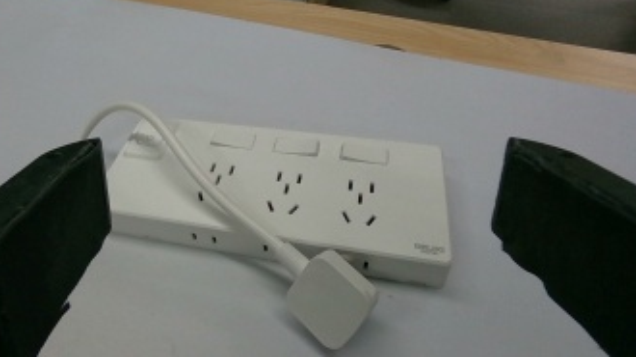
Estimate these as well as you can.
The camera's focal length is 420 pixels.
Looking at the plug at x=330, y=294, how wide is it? 36 mm
